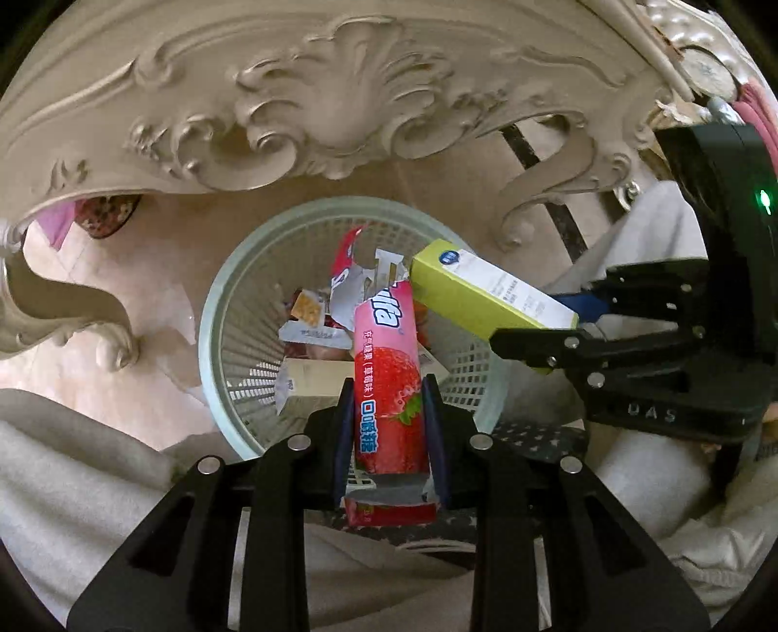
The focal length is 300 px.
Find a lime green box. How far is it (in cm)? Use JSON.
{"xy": [460, 286], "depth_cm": 14.7}
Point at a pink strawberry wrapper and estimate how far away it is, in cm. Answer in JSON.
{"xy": [390, 444], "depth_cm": 9.0}
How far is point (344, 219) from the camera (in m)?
0.251
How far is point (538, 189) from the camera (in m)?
0.378
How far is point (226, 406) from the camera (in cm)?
18.4
